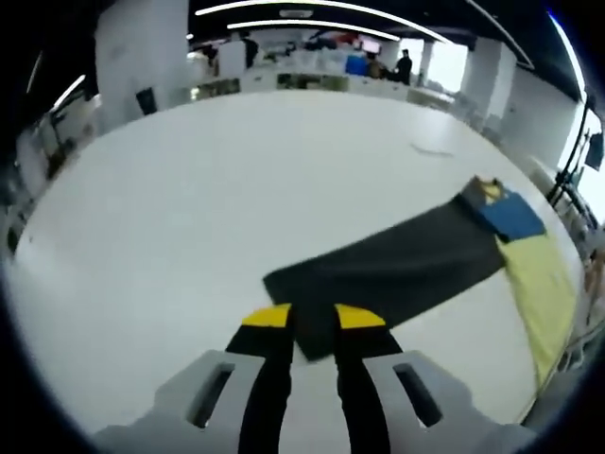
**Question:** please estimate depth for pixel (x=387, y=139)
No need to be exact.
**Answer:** 42 centimeters.

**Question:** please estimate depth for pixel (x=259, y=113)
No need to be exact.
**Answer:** 50 centimeters.

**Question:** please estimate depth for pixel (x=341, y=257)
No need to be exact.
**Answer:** 20 centimeters.

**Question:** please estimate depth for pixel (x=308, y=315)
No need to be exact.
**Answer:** 15 centimeters.

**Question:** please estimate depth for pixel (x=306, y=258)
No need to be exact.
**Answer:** 20 centimeters.

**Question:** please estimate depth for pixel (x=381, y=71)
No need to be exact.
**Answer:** 180 centimeters.

